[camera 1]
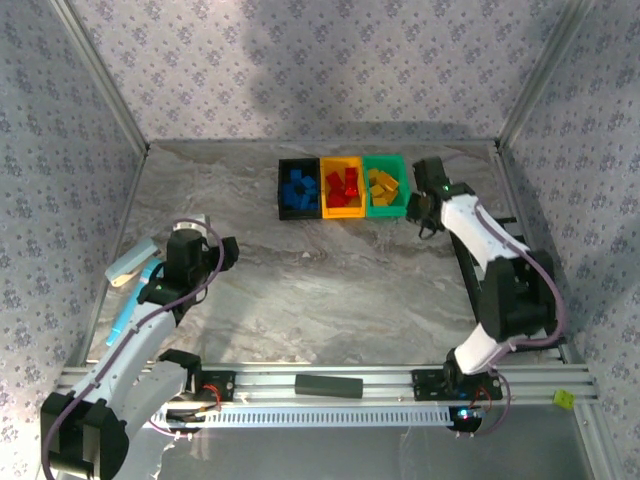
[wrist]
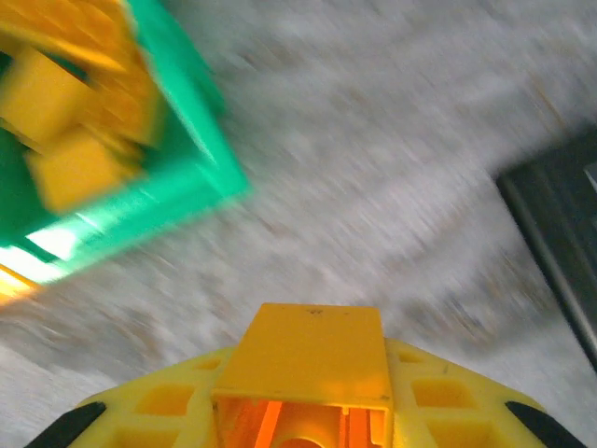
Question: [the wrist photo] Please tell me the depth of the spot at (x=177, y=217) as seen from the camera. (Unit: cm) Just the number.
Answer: 17.7

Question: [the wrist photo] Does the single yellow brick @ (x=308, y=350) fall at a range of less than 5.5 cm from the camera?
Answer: Nope.

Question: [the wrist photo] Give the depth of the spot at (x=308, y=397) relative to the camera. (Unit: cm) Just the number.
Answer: 6.1

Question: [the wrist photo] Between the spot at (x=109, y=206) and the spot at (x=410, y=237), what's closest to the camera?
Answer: spot at (x=109, y=206)

